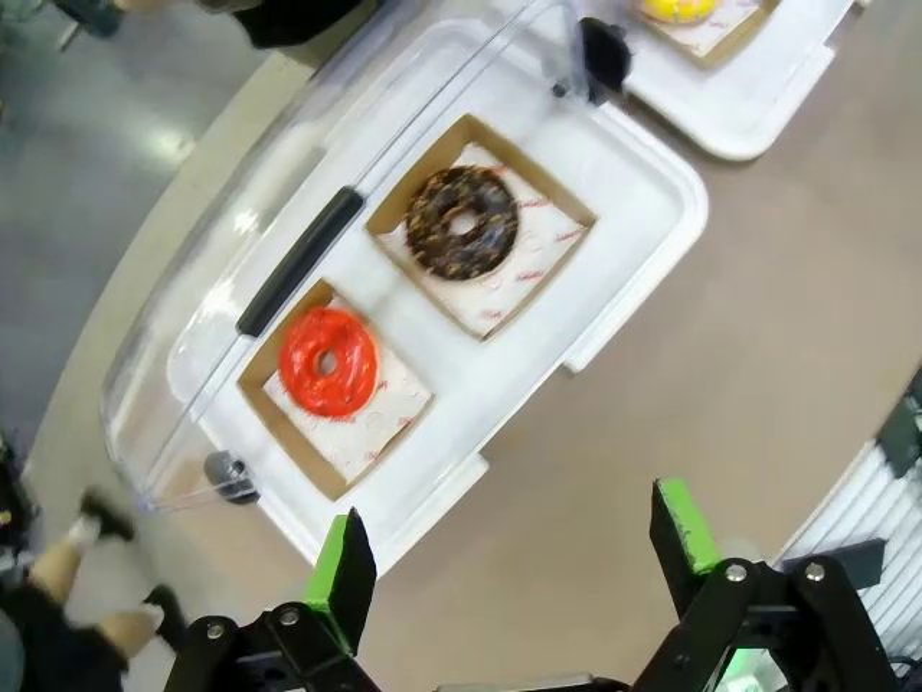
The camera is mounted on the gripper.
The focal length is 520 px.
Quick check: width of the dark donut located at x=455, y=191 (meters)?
0.087m wide.
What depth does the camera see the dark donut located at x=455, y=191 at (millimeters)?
The camera is 398mm from the dark donut located at x=455, y=191.
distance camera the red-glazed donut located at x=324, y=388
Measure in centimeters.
Maybe 41.3cm.
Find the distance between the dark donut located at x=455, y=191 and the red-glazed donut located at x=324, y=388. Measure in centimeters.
18.9cm
